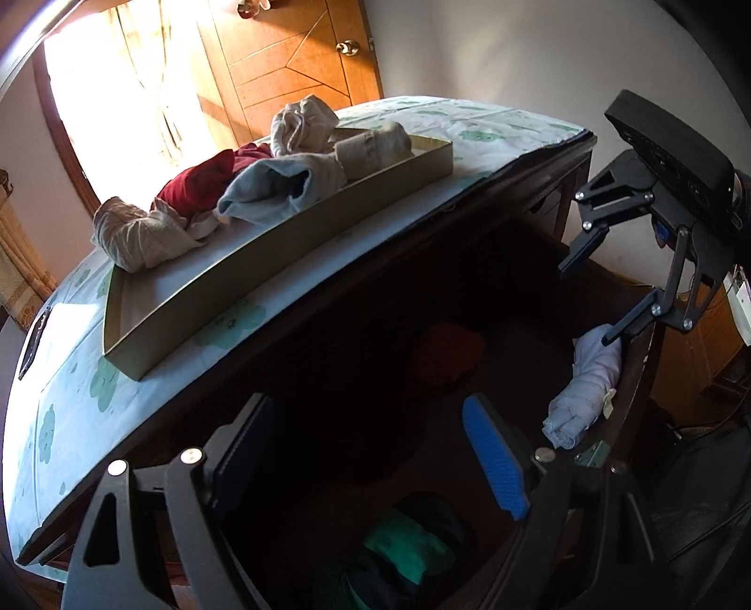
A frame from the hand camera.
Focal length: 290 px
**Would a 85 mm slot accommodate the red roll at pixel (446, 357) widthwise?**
yep

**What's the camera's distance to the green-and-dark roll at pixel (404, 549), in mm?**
Close to 141 mm.

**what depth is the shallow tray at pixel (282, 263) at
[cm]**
The shallow tray at pixel (282, 263) sits about 16.0 cm away.

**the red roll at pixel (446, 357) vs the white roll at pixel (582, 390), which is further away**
Farther: the red roll

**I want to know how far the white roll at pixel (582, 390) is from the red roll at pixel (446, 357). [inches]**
Around 5.0 in.

